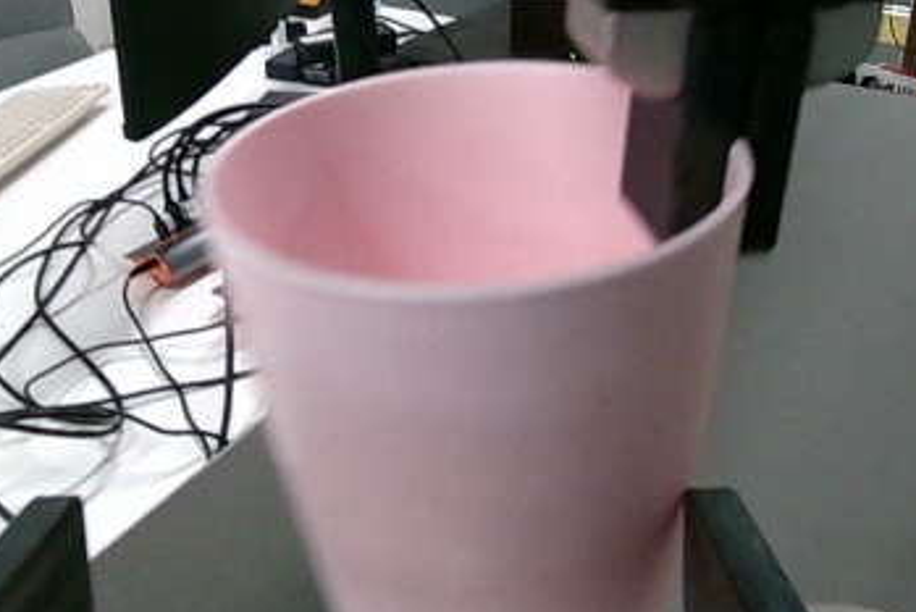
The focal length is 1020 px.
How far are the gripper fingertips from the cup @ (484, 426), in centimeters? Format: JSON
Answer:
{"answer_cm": 5.2}
